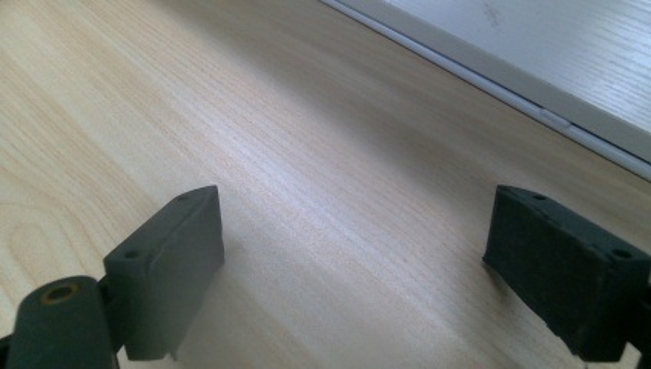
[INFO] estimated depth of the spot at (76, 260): 101 mm.
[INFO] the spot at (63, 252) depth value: 102 mm.
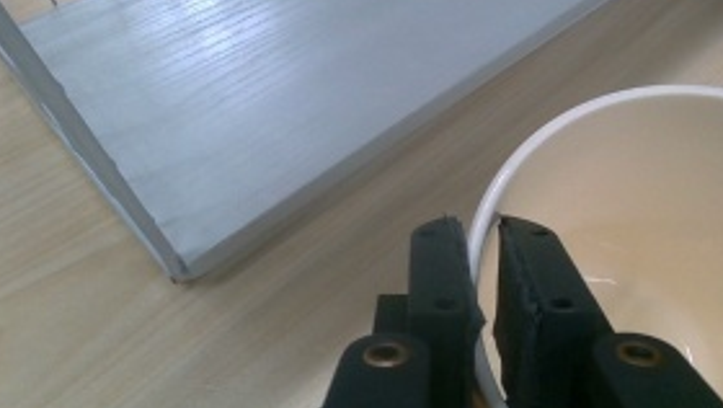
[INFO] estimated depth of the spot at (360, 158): 217 mm.
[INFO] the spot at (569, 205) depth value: 167 mm.
